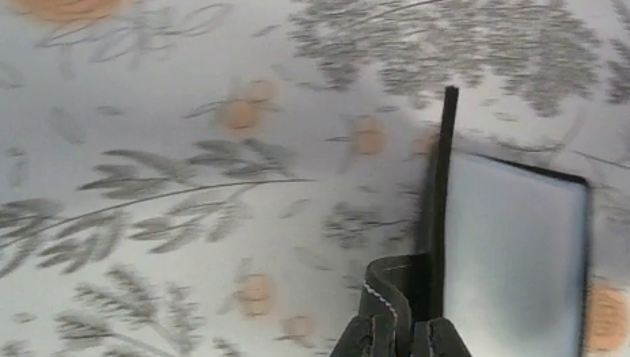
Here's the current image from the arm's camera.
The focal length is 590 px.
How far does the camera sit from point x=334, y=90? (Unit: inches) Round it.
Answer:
Roughly 9 in from the viewpoint.
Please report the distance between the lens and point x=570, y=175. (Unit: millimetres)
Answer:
Maybe 239 mm.
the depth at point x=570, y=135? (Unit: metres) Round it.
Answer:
Its depth is about 0.24 m.
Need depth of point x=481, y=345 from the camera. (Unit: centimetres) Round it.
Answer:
I'd estimate 20 cm.
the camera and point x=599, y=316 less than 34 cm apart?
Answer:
yep
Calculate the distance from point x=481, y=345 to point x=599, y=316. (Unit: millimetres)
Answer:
The distance is about 66 mm.
